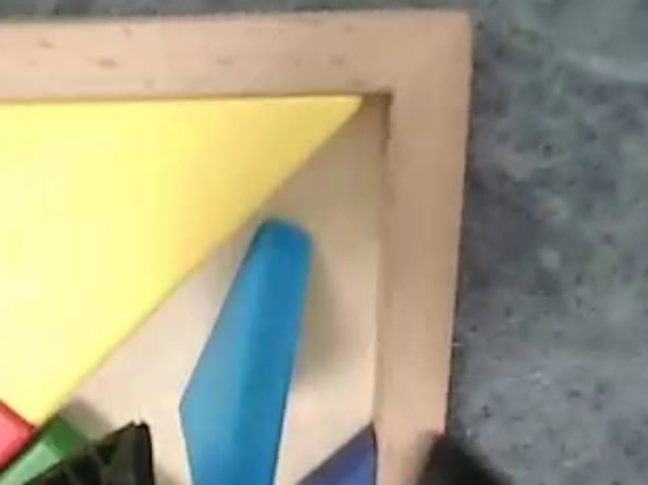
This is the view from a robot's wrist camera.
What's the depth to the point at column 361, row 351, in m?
0.147 meters
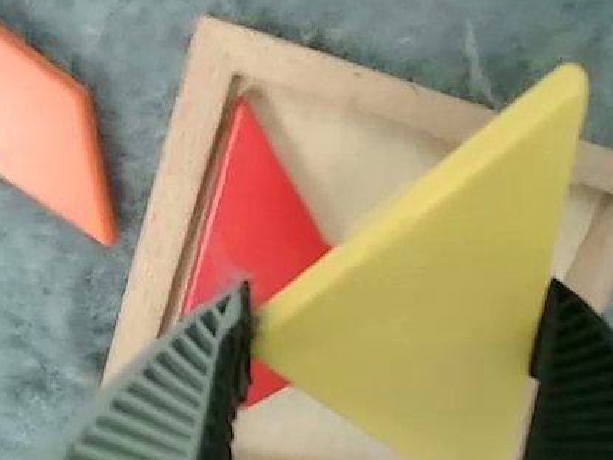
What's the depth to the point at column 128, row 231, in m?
0.163 meters
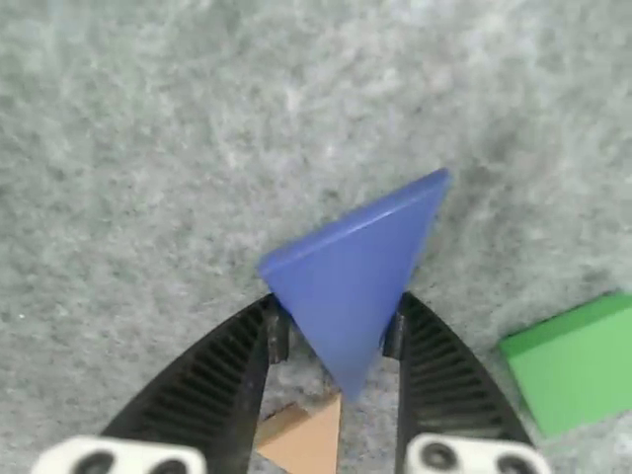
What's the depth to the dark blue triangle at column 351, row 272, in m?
0.113 meters
